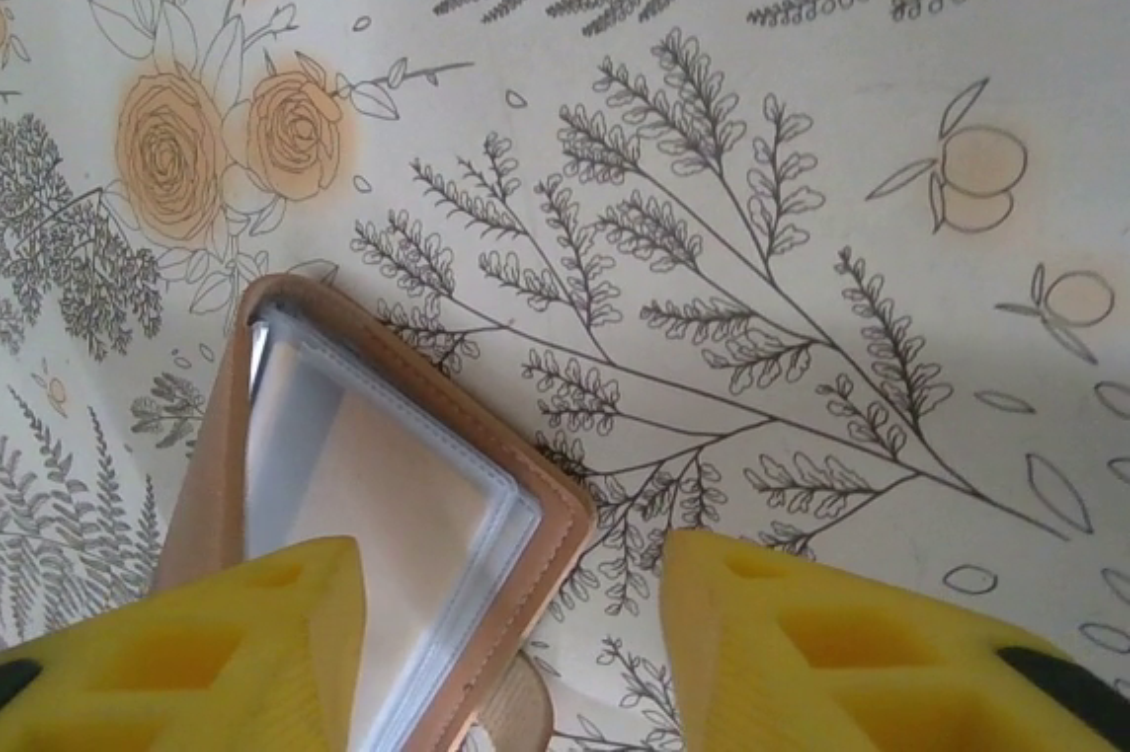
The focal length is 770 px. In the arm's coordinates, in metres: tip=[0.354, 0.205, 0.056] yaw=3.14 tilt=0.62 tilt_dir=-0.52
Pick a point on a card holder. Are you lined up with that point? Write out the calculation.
Card holder: pixel (384, 500)
Spot straight below the gripper: (644, 457)
Offset right in the image ~ -0.044 m
Offset up in the image ~ -0.011 m
Image right, in the arm's axes = (cos(yaw), sin(yaw)) = (cos(3.14), sin(3.14)) = (-1.000, 0.002)
Image up, in the arm's axes = (-sin(yaw), cos(yaw)) = (-0.002, -1.000)
Move = offset right * image right + offset up * image up = -0.044 * (-1.000, 0.002) + (-0.011) * (-0.002, -1.000) = (0.044, 0.011) m
Target = tip + move = (0.354, 0.205) + (0.044, 0.011) = (0.398, 0.216) m
Distance to move = sqrt(0.044**2 + 0.011**2) = 0.045 m
Lined up (within 0.02 m)? 0.045 >= 0.02, so no
